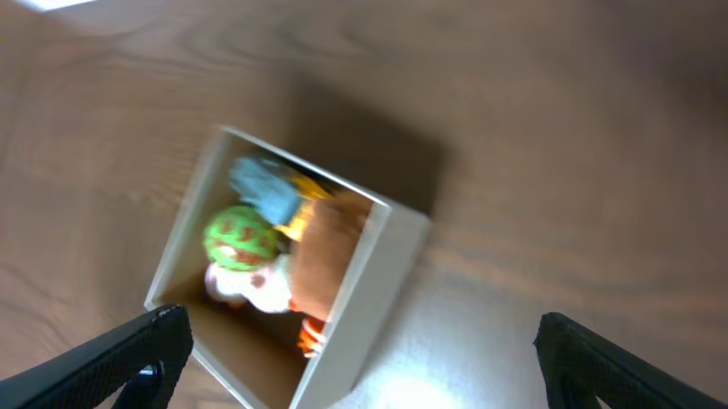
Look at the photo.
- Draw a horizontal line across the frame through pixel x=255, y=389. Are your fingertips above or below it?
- In the frame, the fingertips are above pixel x=255, y=389.
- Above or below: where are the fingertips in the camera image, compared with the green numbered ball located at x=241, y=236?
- In the camera image, the fingertips are below the green numbered ball located at x=241, y=236.
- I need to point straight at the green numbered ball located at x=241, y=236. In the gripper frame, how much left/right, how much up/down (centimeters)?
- It's 11 centimeters left and 9 centimeters down in the gripper's frame.
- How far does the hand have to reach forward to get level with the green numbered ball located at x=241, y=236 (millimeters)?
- 215 millimeters.
